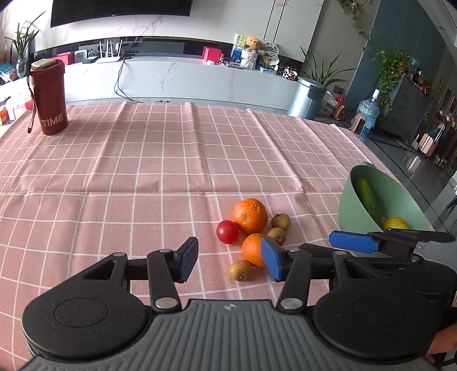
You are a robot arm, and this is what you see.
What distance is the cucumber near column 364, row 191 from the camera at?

30.7 centimetres

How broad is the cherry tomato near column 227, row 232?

2.5 centimetres

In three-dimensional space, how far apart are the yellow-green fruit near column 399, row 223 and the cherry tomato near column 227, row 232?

28.3 centimetres

